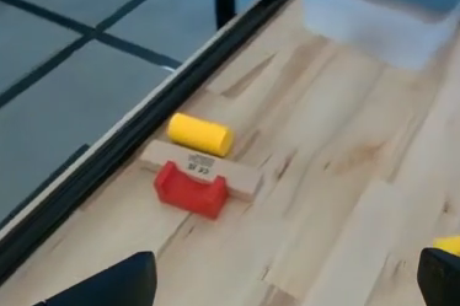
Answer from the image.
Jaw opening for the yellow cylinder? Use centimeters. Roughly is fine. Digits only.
3
